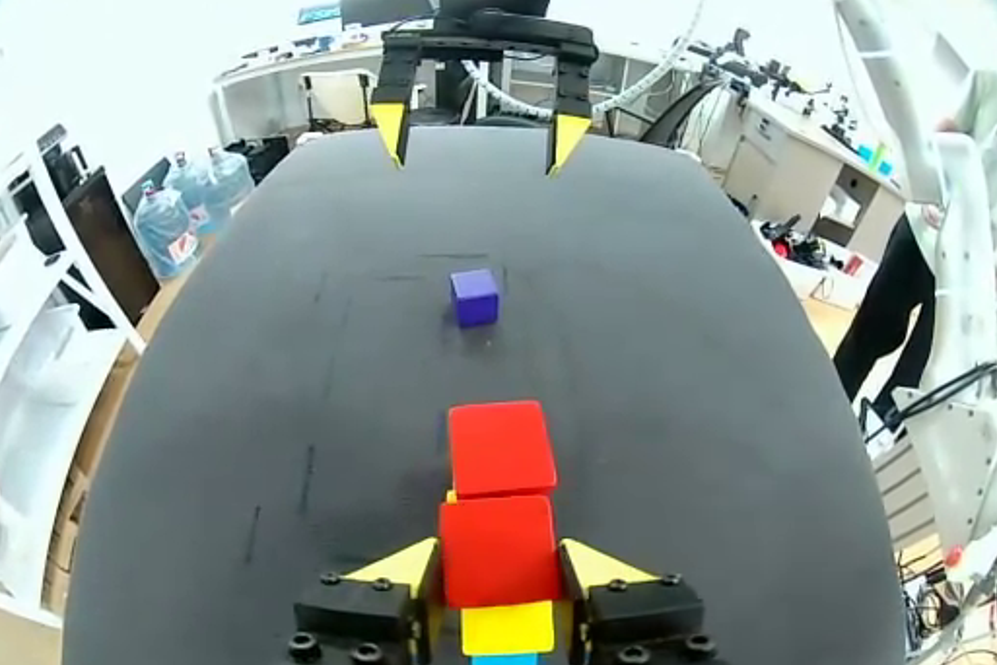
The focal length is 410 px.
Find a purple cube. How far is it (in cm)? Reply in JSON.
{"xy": [475, 296], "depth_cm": 29.0}
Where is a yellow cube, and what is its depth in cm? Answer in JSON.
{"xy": [504, 629], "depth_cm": 11.7}
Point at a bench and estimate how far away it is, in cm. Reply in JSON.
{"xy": [249, 420], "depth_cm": 25.4}
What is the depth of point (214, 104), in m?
1.662
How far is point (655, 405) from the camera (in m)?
0.281
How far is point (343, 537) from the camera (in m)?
0.216
